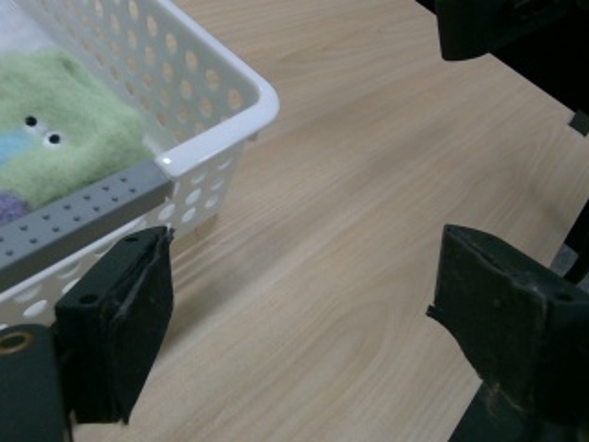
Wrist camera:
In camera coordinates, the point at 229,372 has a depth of 17.6 cm.
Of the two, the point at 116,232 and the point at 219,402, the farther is the point at 219,402.
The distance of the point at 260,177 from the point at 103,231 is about 14.1 cm.
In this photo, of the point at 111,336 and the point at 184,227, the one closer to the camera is the point at 111,336.
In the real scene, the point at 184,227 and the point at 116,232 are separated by 6.2 cm, point to point.
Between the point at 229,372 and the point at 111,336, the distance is 12.2 cm.
